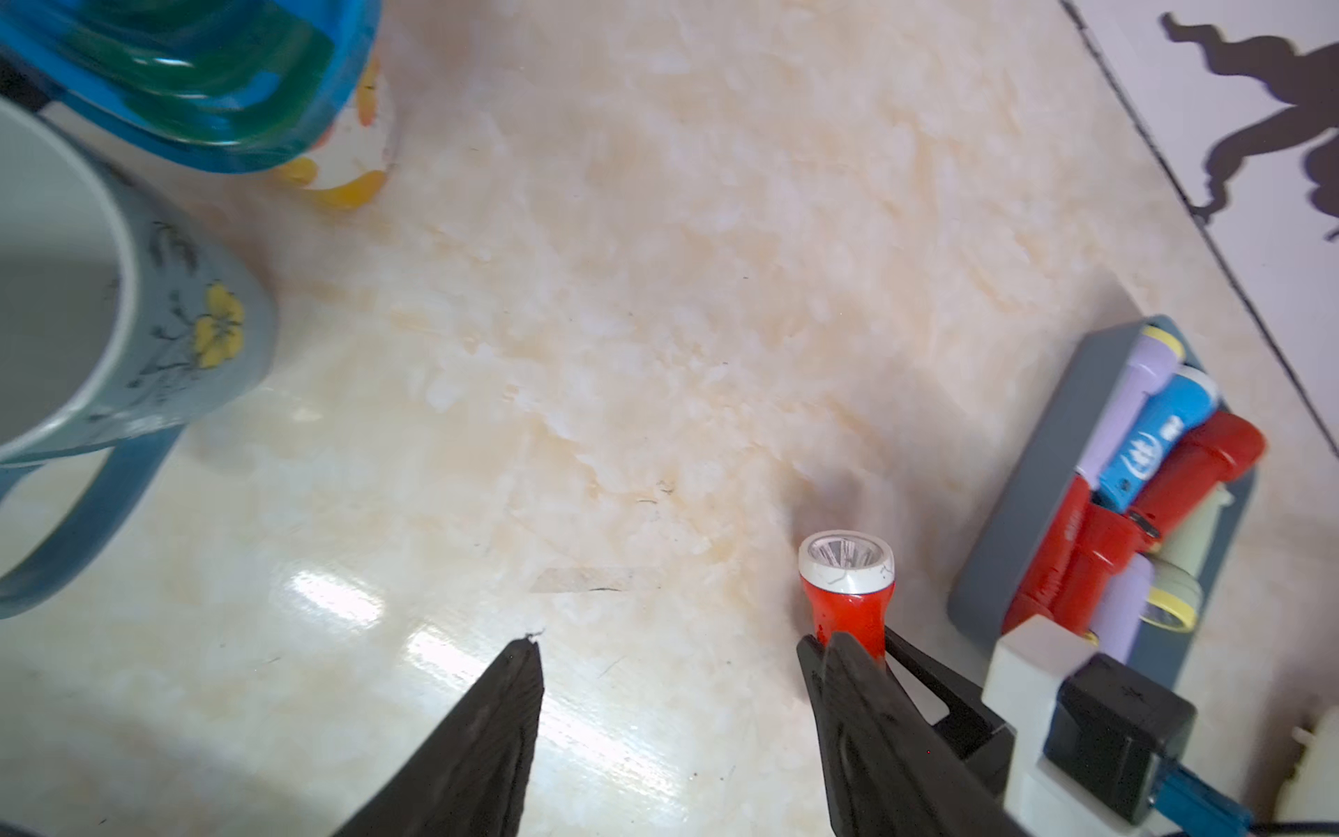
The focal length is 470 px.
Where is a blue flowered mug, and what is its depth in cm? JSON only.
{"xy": [137, 315], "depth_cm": 10.5}
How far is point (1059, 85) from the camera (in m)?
0.347
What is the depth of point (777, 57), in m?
0.276
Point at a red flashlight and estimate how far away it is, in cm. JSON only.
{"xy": [844, 559], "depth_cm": 23.9}
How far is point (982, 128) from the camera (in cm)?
32.4
